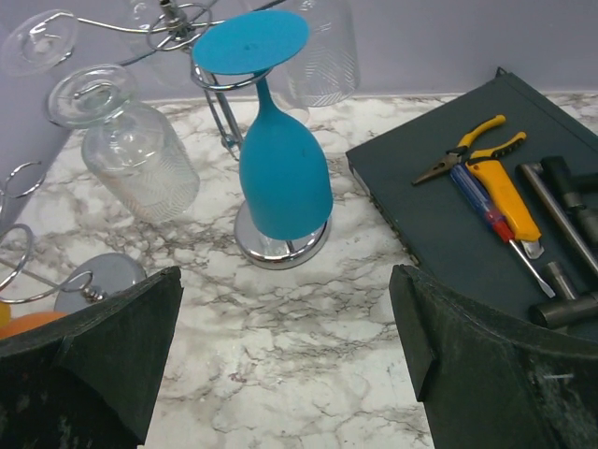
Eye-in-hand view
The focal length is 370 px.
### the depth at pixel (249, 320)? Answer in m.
Around 0.496 metres.

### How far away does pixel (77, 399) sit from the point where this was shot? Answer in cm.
Looks like 8.1 centimetres.

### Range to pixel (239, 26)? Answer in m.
Roughly 0.237 metres.

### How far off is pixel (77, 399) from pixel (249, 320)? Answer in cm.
Looks like 42.4 centimetres.

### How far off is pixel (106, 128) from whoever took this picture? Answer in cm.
About 25.2 centimetres.

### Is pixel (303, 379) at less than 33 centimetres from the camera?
no

